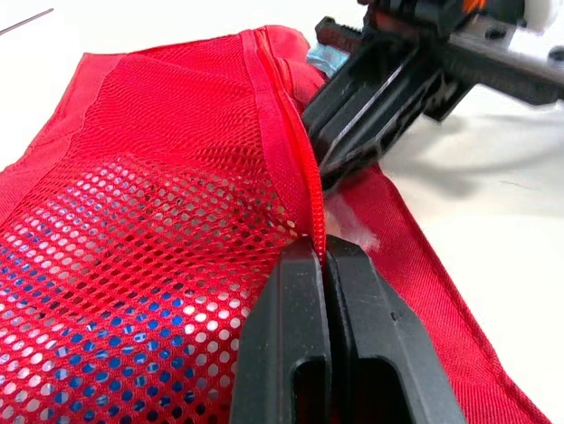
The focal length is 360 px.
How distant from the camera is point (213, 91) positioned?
188mm

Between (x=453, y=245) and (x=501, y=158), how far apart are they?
0.064 m

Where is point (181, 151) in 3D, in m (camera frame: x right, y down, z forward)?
(-0.044, -0.026, 0.156)

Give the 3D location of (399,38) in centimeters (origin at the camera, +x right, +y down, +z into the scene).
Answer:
(4.3, -6.3, 12.9)

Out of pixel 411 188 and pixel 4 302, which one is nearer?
pixel 4 302

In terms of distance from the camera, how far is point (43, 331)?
9.7cm

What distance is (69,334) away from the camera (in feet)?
0.314

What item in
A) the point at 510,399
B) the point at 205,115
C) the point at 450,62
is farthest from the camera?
the point at 205,115

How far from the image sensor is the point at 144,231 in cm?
12.3

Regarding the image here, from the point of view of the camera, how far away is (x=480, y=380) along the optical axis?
0.093m

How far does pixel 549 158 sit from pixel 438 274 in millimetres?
88

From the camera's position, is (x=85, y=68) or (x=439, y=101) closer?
(x=439, y=101)

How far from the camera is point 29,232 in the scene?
12.7 cm

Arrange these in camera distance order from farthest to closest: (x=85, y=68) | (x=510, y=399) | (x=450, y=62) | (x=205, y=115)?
1. (x=85, y=68)
2. (x=205, y=115)
3. (x=450, y=62)
4. (x=510, y=399)

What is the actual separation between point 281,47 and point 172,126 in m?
0.097

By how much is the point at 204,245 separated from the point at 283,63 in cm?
12.3

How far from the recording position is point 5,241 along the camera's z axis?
0.125 metres

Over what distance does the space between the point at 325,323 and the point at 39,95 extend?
30.5 centimetres

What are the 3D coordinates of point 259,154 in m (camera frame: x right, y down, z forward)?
(-0.009, -0.022, 0.137)

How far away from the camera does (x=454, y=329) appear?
0.105m

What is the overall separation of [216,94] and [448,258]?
0.135m

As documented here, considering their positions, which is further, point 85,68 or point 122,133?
point 85,68

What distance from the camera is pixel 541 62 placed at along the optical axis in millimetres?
104
